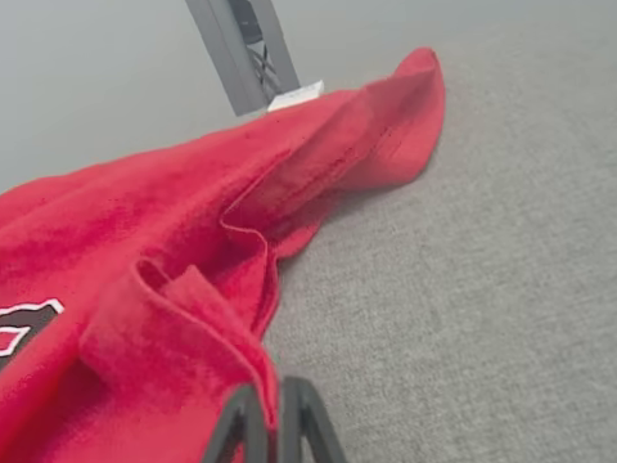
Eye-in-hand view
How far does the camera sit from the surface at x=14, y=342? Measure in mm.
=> Roughly 208 millimeters.
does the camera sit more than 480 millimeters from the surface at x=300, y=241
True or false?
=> False.
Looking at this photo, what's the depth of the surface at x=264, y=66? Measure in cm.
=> Roughly 63.6 centimeters.
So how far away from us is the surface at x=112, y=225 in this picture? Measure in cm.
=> Roughly 24.2 centimeters.
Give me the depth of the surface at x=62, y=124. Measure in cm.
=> Roughly 62.6 centimeters.
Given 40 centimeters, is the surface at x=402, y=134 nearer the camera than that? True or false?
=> True.
